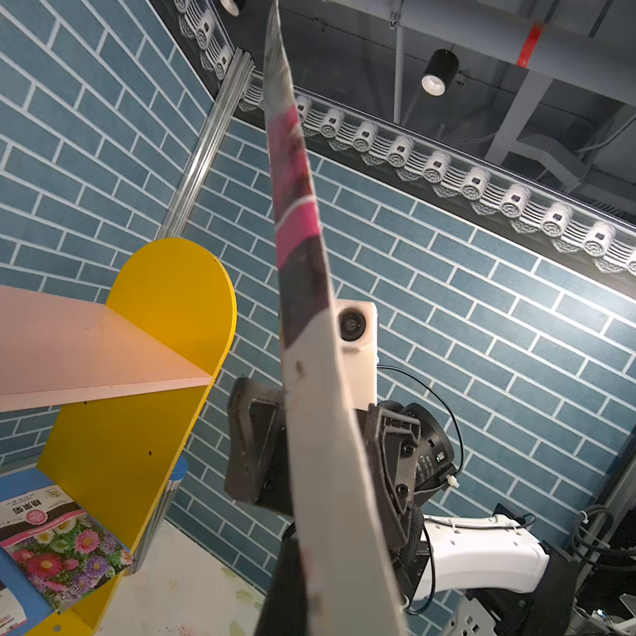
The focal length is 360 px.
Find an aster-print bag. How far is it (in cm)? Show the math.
Location: (60, 546)
Edge pixels: (18, 496), (98, 588)
Span in pixels = √((98 - 18)² + (588 - 496)²) = 122 px
Actual span ≈ 16.5 cm
Distance from the camera = focal length · actual span / span in pixels = 360 · 16.5 / 122 = 48.7 cm
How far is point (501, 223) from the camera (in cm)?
69.2
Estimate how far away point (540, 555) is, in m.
0.394
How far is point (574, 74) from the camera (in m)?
1.726
